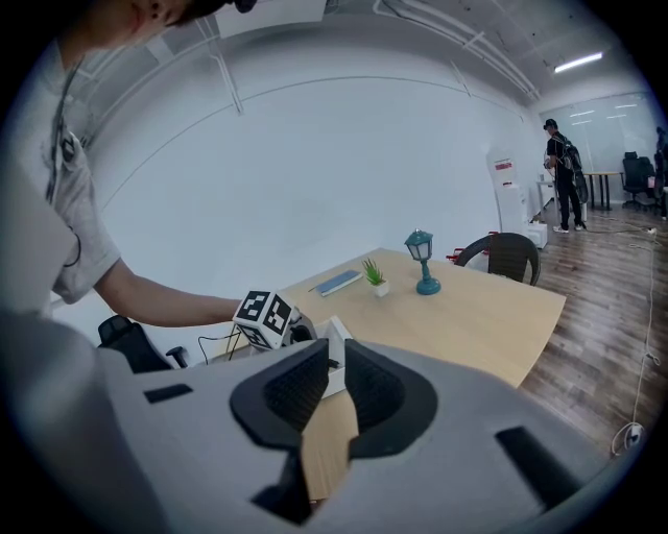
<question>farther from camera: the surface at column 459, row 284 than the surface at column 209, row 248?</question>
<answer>No</answer>
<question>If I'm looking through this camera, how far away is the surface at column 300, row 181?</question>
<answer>92.7 cm</answer>
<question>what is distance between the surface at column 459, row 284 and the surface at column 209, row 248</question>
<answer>129.6 cm</answer>
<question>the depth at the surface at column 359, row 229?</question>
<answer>105.0 cm</answer>
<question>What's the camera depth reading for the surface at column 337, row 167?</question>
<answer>96.1 cm</answer>
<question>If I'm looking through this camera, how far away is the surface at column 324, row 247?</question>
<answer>101.6 cm</answer>
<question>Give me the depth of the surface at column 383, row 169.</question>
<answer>102.6 cm</answer>
